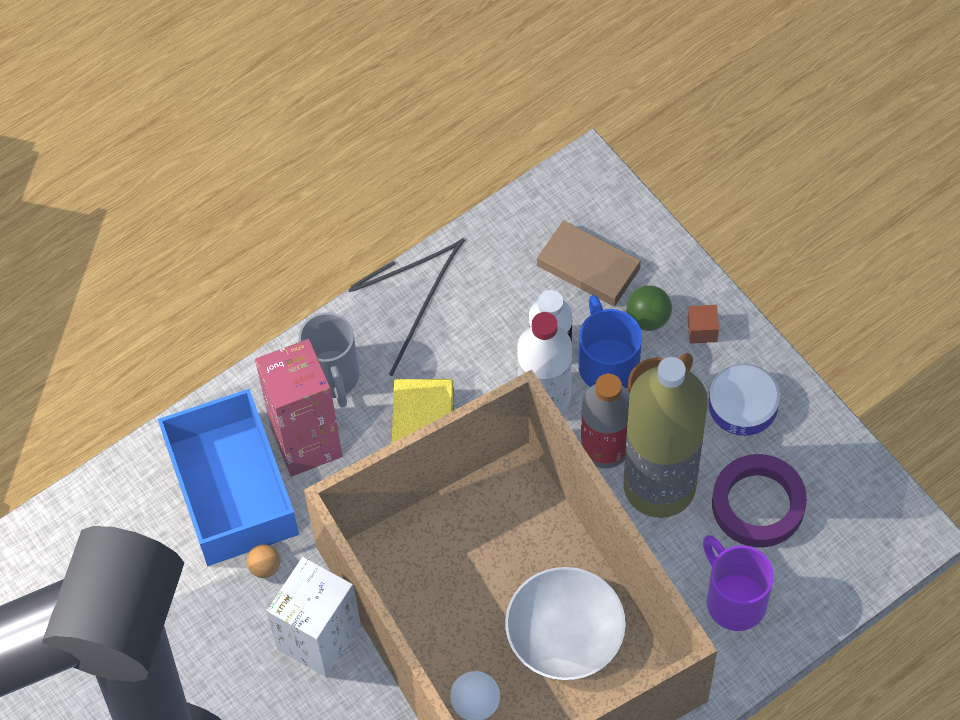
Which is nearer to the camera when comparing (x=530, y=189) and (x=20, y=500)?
(x=530, y=189)

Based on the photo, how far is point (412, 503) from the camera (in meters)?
2.975

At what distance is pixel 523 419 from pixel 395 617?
279mm

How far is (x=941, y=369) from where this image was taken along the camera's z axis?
3914 mm

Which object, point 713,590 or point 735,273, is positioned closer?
point 713,590

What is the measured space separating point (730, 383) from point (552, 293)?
0.245m

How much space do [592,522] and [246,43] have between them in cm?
159.5

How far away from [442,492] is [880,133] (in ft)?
4.712

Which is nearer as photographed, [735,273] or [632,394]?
[632,394]

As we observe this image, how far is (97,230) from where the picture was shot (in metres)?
4.064

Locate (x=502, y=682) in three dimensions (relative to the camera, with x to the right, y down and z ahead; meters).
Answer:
(0.026, 0.374, 2.875)

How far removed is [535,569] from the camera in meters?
2.938

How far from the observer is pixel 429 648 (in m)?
2.896

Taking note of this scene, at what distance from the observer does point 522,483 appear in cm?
298.8

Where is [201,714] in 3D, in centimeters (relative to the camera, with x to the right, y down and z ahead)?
(-30.7, 39.0, 272.8)

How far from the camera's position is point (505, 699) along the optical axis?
2.866m

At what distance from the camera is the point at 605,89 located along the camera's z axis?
13.662 feet
